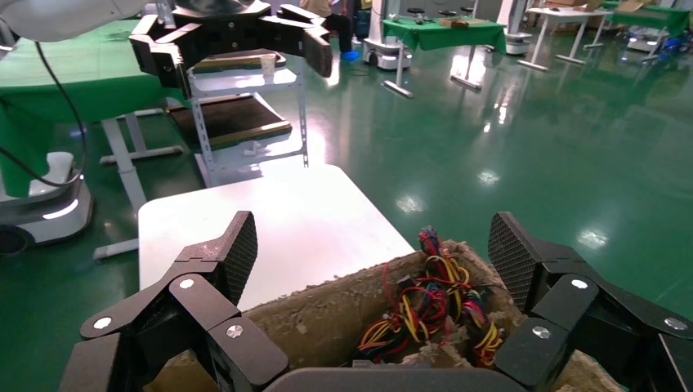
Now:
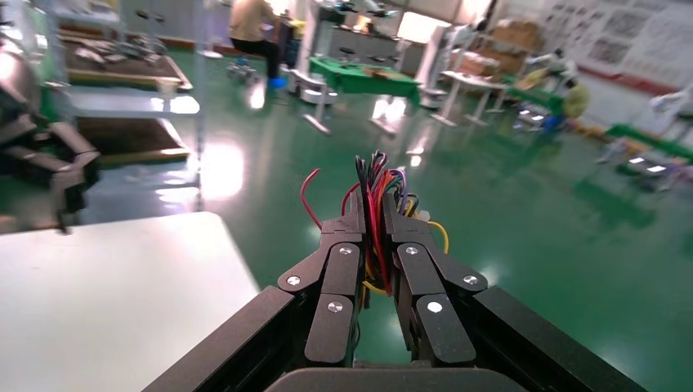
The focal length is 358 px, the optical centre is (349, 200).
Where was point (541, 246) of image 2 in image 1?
[674, 184]
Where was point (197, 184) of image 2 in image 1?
[304, 151]
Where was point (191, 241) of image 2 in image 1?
[322, 189]
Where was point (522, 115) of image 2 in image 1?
[631, 43]
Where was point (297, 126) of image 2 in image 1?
[377, 93]
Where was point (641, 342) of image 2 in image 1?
out of view
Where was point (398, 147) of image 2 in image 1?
[483, 101]
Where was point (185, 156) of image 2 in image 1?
[289, 127]
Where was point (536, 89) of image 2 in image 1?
[648, 7]
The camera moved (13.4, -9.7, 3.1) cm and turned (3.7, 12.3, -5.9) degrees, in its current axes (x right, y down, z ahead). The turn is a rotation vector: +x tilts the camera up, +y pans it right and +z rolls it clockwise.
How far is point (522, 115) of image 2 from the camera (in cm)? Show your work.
Match in image 1: (631, 43)
Lens distortion: small
With the camera's turn undone = (631, 43) rotated by (-3.7, -12.3, 5.9) degrees = (530, 109)
Shift in x = 530 - 522 = 8 px, too small to triangulate
Estimated depth: about 654.1 cm
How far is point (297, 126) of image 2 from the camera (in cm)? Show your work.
Match in image 1: (377, 93)
Lens distortion: small
With the camera's turn undone = (377, 93) rotated by (-3.7, -12.3, 5.9) degrees = (310, 117)
Shift in x = 310 - 297 = 13 px
Pixels from centre = 310 - 349 = -39 px
Depth = (focal length * move right - pixels from centre * move ahead) / shift = (358 * 13.4 - (-39) * 3.1) / 13 = (4797.2 - (-120.9)) / 13 = 4918.1 / 13 = 378.3 cm
